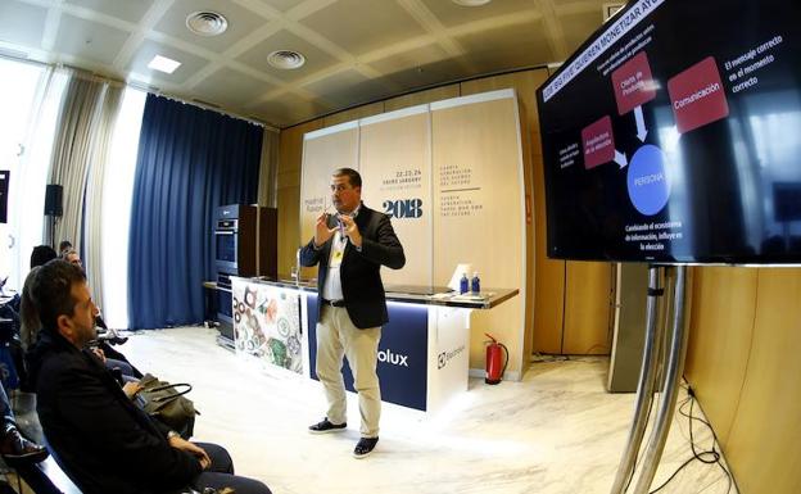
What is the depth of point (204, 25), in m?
3.402
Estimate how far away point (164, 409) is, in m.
1.466
